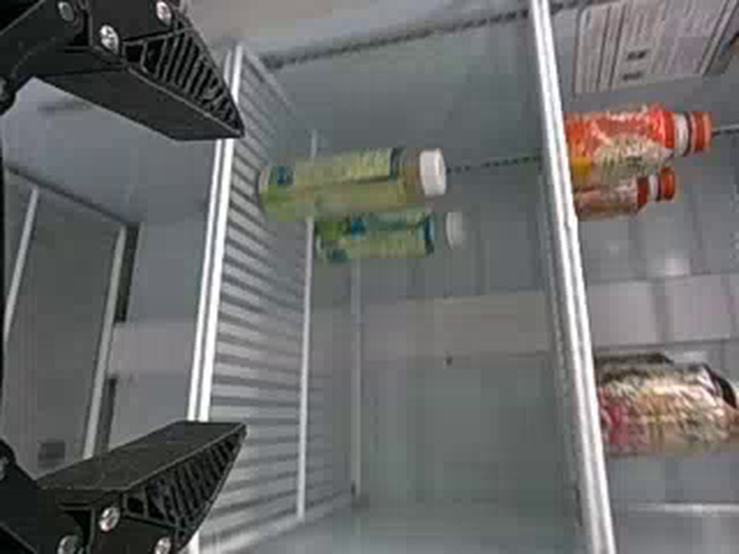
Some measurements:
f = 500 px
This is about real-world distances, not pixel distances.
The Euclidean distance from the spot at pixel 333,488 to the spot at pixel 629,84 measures fifty-nine centimetres.
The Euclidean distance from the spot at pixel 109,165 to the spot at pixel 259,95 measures thirty-four centimetres.
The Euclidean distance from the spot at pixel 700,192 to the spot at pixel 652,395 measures forty-five centimetres.
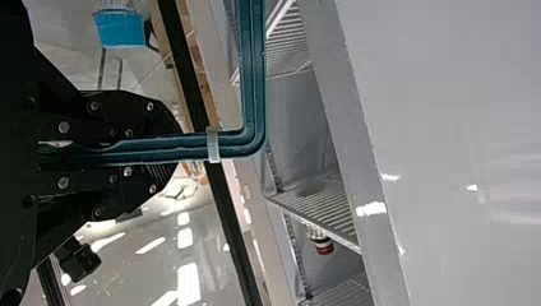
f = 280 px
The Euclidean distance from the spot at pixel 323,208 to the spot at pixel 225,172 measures thirty-two centimetres.
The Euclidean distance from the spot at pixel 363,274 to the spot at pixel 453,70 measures seventy-four centimetres.
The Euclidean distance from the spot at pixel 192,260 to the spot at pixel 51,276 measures thirty-five centimetres.
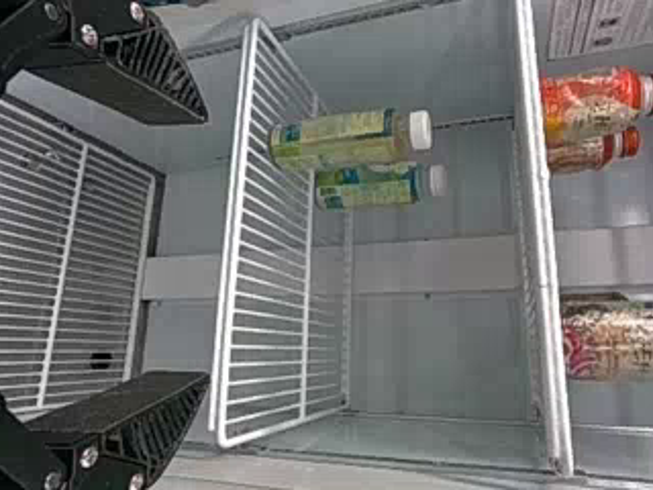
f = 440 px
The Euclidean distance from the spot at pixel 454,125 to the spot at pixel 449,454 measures fifty-one centimetres.
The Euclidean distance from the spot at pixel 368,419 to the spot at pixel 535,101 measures forty-nine centimetres.
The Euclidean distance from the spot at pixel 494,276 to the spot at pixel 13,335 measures seventy-four centimetres.
